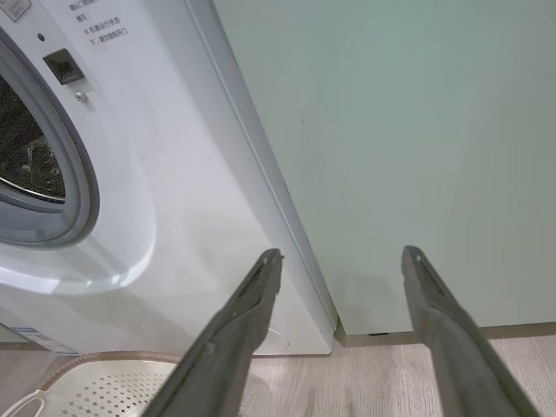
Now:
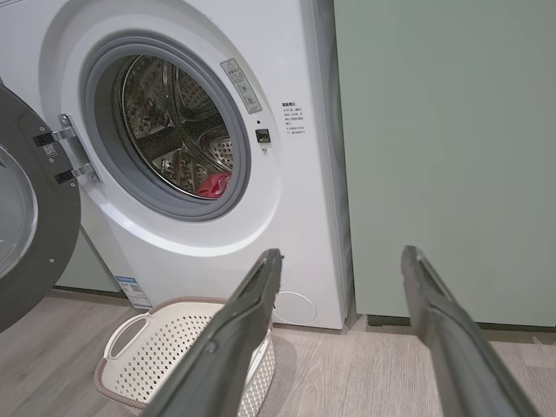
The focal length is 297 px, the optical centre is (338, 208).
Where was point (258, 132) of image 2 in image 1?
[51, 60]
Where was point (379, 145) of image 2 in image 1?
[315, 29]
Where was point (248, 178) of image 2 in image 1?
[89, 162]
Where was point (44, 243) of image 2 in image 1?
out of view
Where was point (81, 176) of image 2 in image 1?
out of view
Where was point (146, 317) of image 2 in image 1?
[39, 397]
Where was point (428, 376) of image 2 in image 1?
hidden
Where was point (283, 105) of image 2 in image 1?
out of view
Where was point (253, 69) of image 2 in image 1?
out of view
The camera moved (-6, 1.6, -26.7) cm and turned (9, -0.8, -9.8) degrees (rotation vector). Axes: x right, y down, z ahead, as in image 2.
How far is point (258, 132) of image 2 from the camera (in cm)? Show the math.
In image 1: (51, 60)
Lens distortion: too large to triangulate
Estimated depth ≈ 49.7 cm
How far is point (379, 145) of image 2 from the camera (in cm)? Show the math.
In image 1: (315, 29)
Lens distortion: small
Without the rotation = (315, 29) rotated by (-9, 0.8, 9.8) degrees = (345, 87)
Disparity in y = 87 − 145 = -58 px
Pixels from centre = 87 − 208 = -121 px
Depth = (focal length × move down − pixels from centre × move ahead) / disparity = (297 × 1.6 − (-121) × (-26.7)) / (-58) = (475.2 − 3230.7) / (-58) = -2755.5 / (-58) = 47.5 cm
